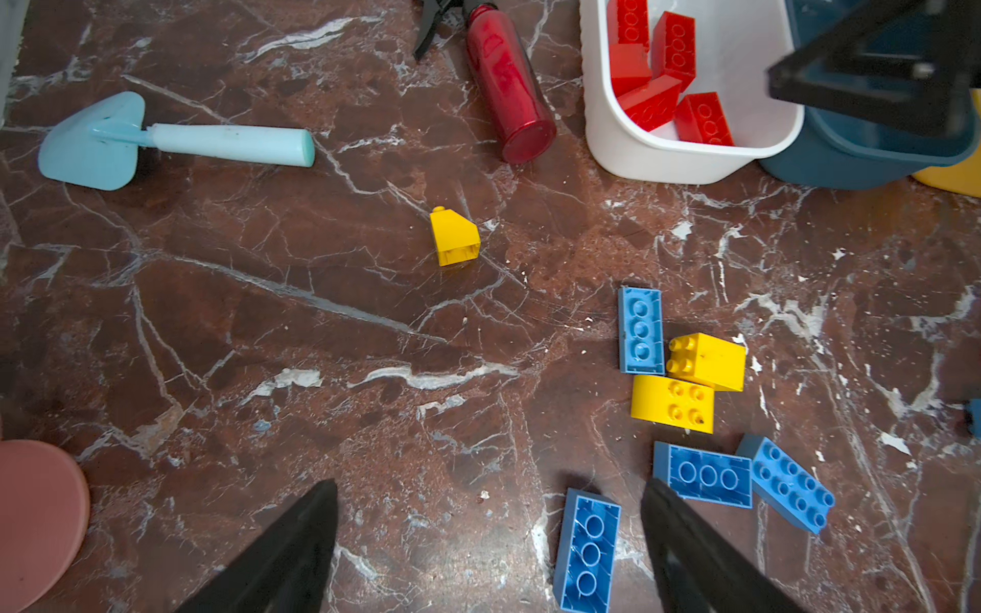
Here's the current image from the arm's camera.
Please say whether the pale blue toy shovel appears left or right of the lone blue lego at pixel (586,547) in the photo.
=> left
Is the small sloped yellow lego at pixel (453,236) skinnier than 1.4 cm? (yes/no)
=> no
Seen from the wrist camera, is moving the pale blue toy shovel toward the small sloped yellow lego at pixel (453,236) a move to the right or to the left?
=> right
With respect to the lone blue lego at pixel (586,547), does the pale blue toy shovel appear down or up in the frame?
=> up
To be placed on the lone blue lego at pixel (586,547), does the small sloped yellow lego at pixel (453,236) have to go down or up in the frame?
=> down
